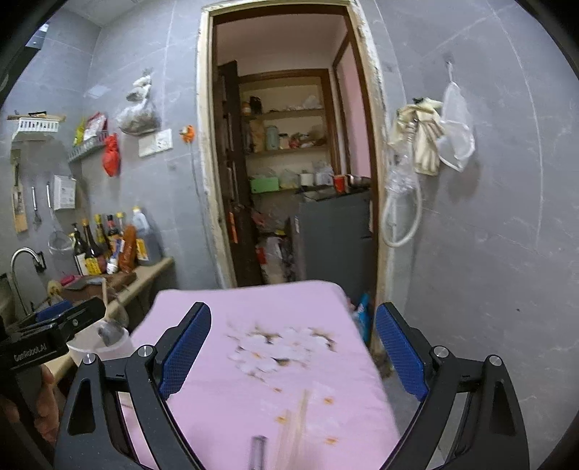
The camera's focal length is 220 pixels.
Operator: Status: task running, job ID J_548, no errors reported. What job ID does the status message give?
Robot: The job ID is J_548.
Operator: Guess how far the open doorway near (x=289, y=173) is from the lens. Use a full sentence.
Robot: The open doorway near (x=289, y=173) lies at roughly 208.1 cm from the camera.
Operator: What's the as-the-crow-flies distance from pixel (x=456, y=278) to the open doorway near (x=289, y=173)? Use a full sentence.
Robot: The estimated distance from the open doorway near (x=289, y=173) to pixel (x=456, y=278) is 178.2 cm.
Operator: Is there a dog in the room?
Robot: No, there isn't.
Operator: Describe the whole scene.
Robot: This is a kitchen with grey walls and a table covered by a pink cloth with a white flower pattern. Bottles and hanging utensils are on the left, and a wooden-framed doorway behind the table shows shelves holding various items. Two black gripper fingers reach in from the bottom of the view.
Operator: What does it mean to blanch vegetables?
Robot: Boil them briefly, then cool them in ice water.
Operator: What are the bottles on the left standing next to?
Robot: The bottles are standing next to the grey wall, on a ledge.
